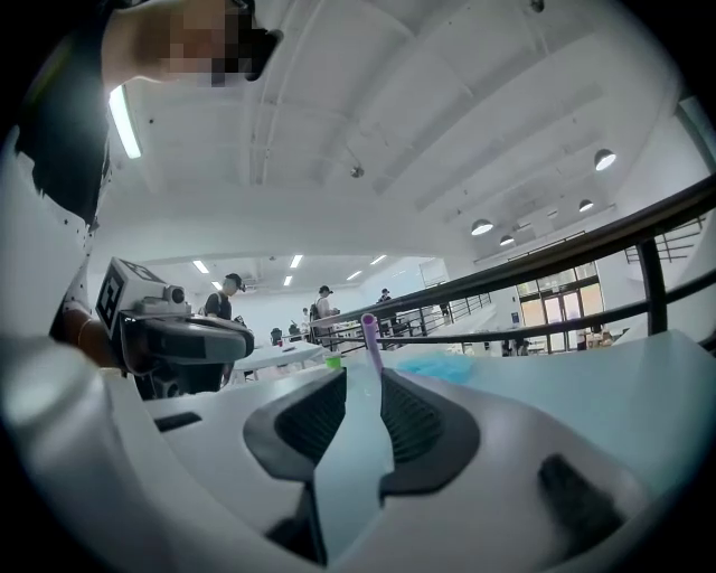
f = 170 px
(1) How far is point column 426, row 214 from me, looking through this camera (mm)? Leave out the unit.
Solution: 4907
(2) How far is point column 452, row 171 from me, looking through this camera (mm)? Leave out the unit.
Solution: 3424
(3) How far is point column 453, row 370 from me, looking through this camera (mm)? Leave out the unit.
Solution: 395
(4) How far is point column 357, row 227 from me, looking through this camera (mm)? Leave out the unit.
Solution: 3540
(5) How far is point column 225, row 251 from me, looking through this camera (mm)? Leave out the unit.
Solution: 2181
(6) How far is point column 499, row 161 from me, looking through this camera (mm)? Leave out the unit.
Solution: 2837
